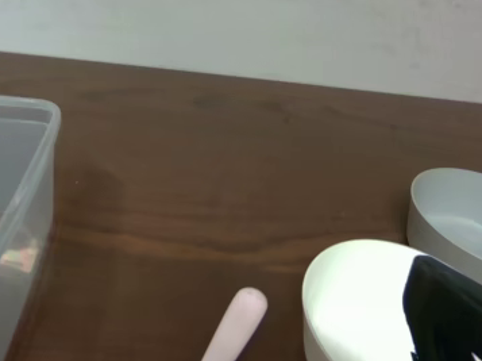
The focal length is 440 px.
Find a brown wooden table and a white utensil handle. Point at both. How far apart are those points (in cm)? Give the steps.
Brown wooden table: pixel (232, 157), depth ≈ 44.6 cm
White utensil handle: pixel (232, 322), depth ≈ 27.3 cm
Offset in the image plane ≈ 9.3 cm
Depth offset = 44.6 - 27.3 = 17.3 cm
Total distance = sqrt(offset in the image plane^2 + depth offset^2) = sqrt(9.3^2 + 17.3^2) = 19.6 cm
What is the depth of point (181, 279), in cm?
30.8
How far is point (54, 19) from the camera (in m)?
0.57
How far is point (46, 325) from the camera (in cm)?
26.7
